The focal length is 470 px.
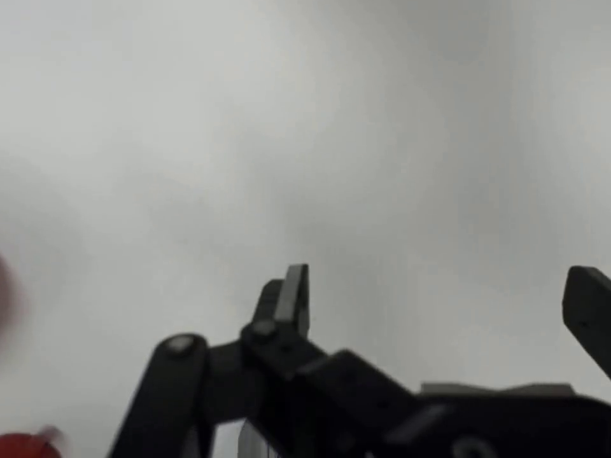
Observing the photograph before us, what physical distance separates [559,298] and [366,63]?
29.9cm

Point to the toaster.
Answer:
(251, 443)

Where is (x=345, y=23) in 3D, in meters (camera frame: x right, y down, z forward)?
(0.032, -0.161, 0.363)

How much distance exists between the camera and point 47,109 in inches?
14.89

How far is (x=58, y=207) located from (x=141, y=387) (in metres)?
0.35

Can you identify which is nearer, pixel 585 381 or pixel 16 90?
pixel 16 90

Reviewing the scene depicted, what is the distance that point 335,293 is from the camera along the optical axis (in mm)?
435

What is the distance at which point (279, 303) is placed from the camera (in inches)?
5.19

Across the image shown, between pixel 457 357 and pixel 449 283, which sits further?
pixel 457 357

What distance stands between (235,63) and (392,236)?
196mm

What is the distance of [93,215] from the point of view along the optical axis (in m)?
0.41

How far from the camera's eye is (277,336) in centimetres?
11.4

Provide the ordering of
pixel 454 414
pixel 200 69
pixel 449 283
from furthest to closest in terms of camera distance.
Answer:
pixel 449 283 → pixel 200 69 → pixel 454 414

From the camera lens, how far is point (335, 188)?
1.325ft

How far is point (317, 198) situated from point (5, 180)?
0.817 feet

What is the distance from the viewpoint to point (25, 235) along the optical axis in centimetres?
41.2

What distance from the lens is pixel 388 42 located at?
0.37 meters

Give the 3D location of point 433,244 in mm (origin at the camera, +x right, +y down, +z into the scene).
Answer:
(119, 14, 422)
